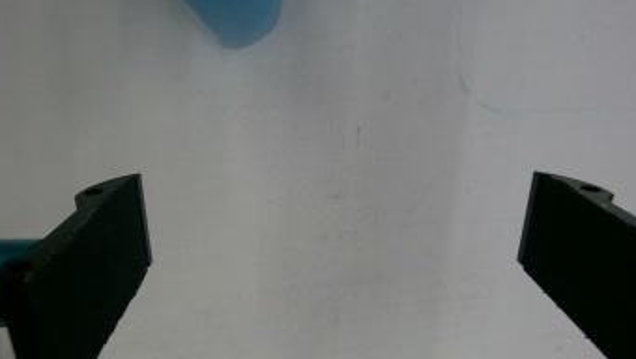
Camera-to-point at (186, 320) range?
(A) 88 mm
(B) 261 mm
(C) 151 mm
(B)
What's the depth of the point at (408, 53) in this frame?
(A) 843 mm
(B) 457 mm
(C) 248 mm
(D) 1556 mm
(C)
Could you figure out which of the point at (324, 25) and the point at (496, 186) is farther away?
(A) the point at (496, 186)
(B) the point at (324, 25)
(A)
